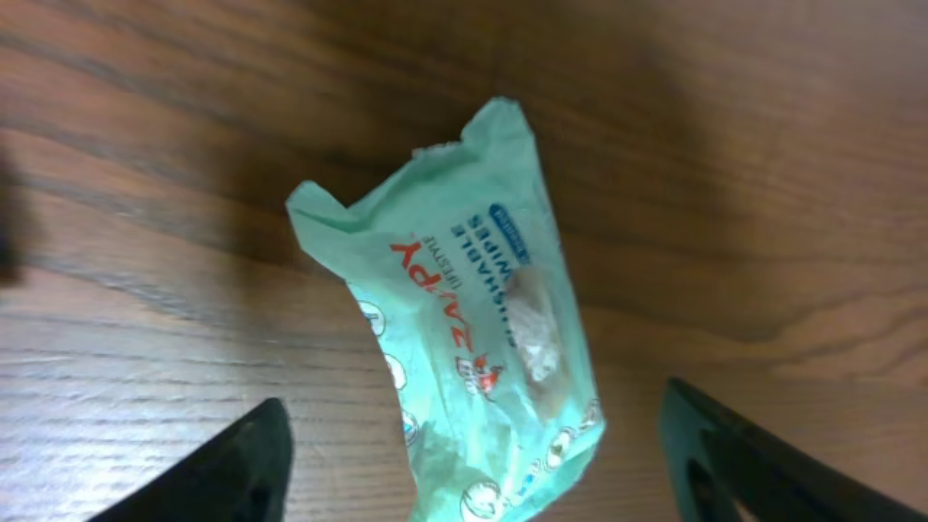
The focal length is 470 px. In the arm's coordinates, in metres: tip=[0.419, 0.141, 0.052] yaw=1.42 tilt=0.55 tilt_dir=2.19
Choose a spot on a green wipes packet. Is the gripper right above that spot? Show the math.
Green wipes packet: at (442, 247)
Spot straight below the gripper: (393, 368)
Offset right in the image ≈ 0.003 m
Offset up in the image ≈ 0.037 m
Image right, in the arm's axes = (cos(yaw), sin(yaw)) = (cos(1.42), sin(1.42)) = (0.150, 0.989)
Image up, in the arm's axes = (-sin(yaw), cos(yaw)) = (-0.989, 0.150)
Move = offset right · image right + offset up · image up = 0.003 · (0.150, 0.989) + 0.037 · (-0.989, 0.150) = (-0.036, 0.009) m
Goal = tip + move = (0.419, 0.141) + (-0.036, 0.009) = (0.383, 0.150) m
Length of the move = √((-0.036)² + 0.009²) = 0.037 m
Lined up (within 0.02 m)? 0.037 ≥ 0.02, so no
